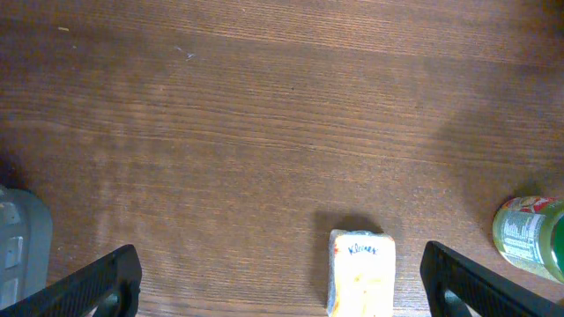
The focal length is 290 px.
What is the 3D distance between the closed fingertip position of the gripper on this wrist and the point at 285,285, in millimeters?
183

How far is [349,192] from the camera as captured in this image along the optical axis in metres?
0.267

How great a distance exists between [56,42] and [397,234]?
1.241ft

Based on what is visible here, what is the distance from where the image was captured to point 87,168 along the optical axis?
26.8 centimetres

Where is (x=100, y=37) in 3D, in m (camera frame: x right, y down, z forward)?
(-0.181, -0.120, 0.280)

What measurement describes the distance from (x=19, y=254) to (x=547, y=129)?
1.557 feet

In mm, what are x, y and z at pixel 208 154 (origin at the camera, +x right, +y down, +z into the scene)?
(-70, -4, 270)

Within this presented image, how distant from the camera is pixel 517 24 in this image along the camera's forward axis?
28.4 centimetres

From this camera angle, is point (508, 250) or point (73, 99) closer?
point (508, 250)

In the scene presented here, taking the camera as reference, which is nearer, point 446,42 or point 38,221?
point 38,221

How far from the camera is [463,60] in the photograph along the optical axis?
0.280 m

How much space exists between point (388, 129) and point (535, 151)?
0.472 feet

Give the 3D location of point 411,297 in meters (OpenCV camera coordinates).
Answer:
(0.118, 0.126, 0.259)

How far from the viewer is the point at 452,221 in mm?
266

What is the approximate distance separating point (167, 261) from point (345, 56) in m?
0.256

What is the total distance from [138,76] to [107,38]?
51 millimetres

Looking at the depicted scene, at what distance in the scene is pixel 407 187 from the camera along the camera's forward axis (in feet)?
0.880

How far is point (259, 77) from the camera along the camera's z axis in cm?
27.7

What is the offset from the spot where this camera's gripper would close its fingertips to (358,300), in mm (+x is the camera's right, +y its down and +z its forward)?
(63, 82, 138)

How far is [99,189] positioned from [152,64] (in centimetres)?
12.9

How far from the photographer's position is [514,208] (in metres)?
0.249

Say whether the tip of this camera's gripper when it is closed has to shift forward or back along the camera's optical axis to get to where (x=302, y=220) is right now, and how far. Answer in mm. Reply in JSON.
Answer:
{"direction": "forward", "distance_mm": 170}

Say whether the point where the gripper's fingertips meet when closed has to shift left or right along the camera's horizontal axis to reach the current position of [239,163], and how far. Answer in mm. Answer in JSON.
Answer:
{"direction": "left", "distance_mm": 40}

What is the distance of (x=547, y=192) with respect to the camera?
0.269 m
